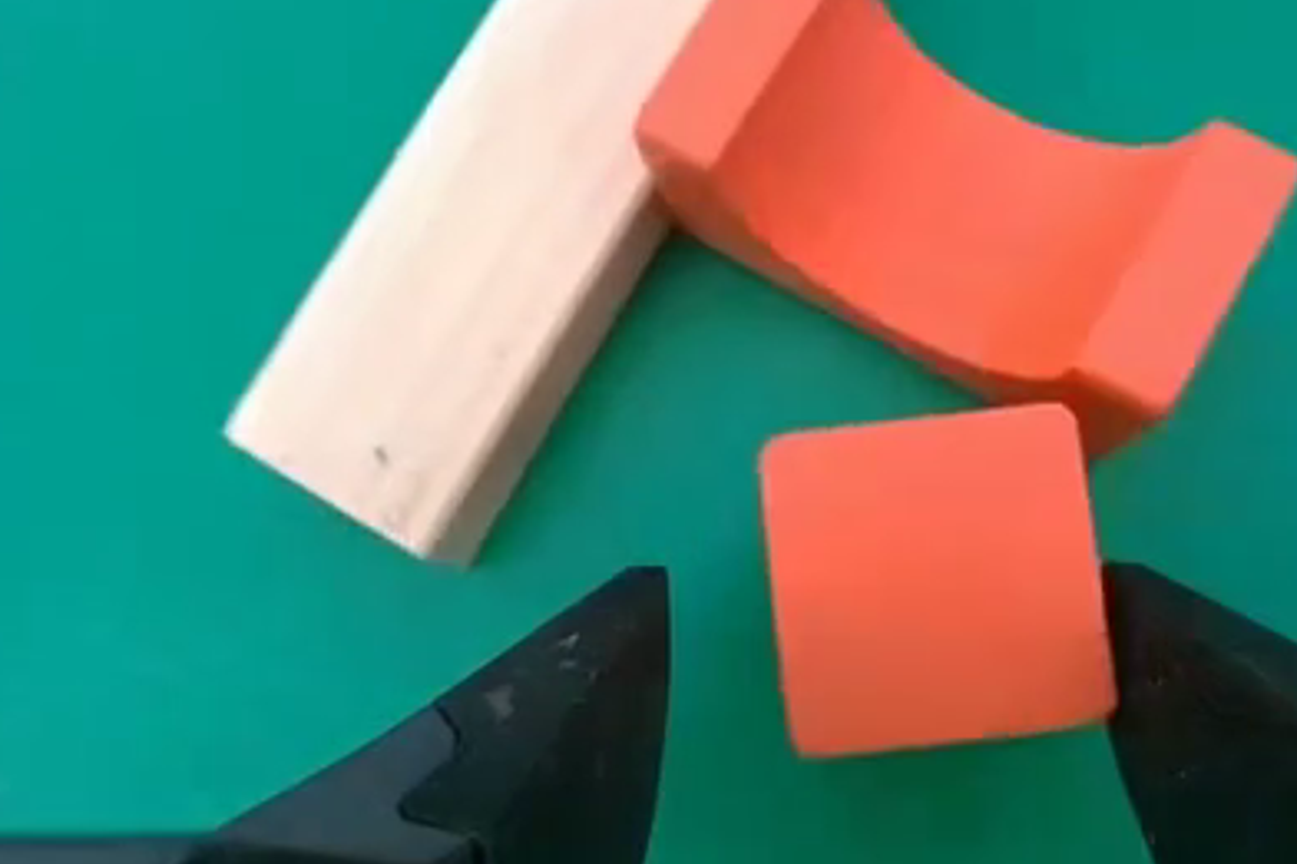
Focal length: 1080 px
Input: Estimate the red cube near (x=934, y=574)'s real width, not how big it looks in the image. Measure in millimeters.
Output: about 30 millimeters
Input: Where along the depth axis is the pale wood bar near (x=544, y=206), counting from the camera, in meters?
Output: about 0.129 meters
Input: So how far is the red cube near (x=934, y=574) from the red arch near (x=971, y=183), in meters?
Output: about 0.050 meters
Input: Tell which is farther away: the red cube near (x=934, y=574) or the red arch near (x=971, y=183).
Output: the red arch
